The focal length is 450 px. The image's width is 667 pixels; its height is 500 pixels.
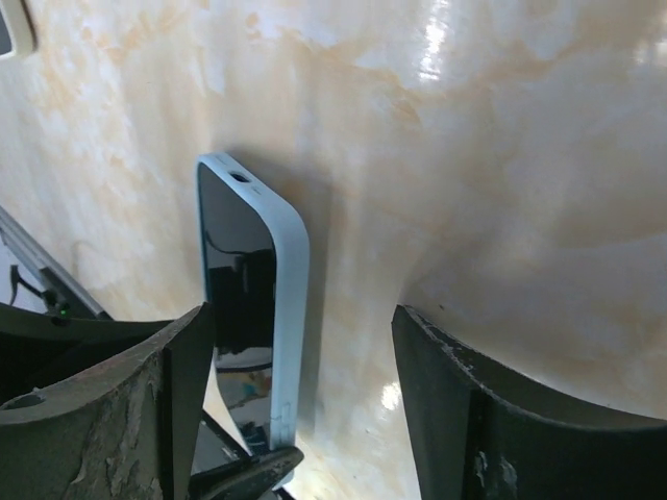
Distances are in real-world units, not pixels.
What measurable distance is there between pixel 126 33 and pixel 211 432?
0.273 metres

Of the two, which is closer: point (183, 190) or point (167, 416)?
point (167, 416)

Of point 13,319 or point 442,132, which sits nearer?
point 442,132

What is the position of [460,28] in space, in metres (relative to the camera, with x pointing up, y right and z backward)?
(0.051, 0.029, -0.104)

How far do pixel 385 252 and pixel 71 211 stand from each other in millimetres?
332

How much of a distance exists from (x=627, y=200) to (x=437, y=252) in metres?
0.050

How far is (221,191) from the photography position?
0.552 feet

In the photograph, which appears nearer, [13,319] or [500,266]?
[500,266]

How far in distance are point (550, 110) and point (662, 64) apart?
0.79 inches

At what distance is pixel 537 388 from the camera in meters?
0.084

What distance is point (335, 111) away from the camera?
0.138m

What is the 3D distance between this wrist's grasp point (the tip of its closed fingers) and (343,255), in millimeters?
27

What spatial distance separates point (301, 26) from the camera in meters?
0.134

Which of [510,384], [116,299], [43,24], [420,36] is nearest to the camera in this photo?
[510,384]

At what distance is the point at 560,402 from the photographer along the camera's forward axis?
0.075m

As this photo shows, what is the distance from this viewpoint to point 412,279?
0.144 meters

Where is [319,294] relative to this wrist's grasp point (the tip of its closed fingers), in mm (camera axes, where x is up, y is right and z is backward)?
(4, 4, -31)

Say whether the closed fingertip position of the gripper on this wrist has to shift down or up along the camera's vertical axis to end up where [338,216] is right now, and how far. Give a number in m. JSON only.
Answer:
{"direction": "up", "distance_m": 0.033}

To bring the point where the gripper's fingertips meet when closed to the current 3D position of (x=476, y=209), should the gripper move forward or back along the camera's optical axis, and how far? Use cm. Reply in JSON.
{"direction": "back", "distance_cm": 3.0}

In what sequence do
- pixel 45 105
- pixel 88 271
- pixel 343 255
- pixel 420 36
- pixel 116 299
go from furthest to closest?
pixel 88 271, pixel 116 299, pixel 45 105, pixel 343 255, pixel 420 36

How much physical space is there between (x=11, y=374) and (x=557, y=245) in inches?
8.20

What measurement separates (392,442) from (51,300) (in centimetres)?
46.5

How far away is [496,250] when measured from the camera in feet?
0.392

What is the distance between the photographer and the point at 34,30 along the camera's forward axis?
0.275 meters

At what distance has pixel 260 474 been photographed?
18.0cm

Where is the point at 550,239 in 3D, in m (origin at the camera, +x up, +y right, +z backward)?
(0.003, 0.052, -0.109)

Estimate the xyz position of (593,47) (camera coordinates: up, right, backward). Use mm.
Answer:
(39, 50, -89)
